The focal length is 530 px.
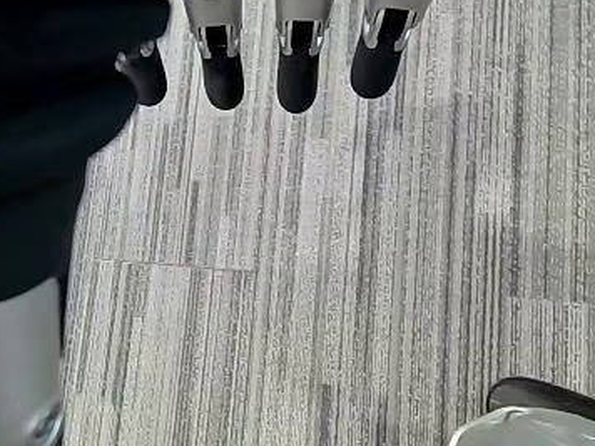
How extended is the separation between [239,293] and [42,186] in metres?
0.702

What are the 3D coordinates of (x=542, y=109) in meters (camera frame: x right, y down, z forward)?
(0.283, -0.132, 0.642)

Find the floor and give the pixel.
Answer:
[408, 239]

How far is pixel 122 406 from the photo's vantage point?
799 mm

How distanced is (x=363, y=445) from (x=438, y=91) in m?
0.452

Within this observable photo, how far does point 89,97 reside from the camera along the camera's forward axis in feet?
0.191

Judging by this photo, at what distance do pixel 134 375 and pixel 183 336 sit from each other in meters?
0.109

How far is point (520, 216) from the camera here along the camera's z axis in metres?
0.631

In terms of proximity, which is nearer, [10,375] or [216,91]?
[10,375]

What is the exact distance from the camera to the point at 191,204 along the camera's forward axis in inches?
31.78

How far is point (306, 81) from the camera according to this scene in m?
0.173

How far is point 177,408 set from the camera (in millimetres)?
761

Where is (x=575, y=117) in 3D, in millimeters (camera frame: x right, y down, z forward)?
(314, -119, 630)

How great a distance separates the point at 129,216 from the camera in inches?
33.62

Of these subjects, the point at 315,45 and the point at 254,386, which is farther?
the point at 254,386

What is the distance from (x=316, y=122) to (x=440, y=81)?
0.168 m

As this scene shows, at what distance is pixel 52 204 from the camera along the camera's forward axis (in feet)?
0.204

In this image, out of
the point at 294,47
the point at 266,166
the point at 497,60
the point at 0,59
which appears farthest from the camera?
the point at 266,166
